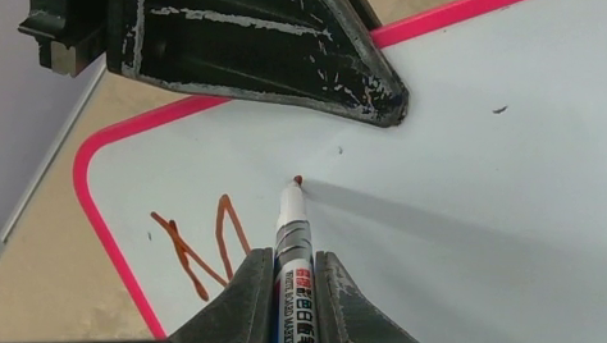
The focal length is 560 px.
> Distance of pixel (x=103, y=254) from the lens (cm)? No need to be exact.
48 cm.
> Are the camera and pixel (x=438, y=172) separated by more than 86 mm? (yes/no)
Yes.
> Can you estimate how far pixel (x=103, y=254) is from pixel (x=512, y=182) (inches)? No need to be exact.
Approximately 16 in.
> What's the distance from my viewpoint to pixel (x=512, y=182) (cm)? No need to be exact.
Roughly 17 cm.
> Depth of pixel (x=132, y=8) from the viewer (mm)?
Looks like 147 mm.
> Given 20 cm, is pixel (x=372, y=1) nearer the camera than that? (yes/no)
No.
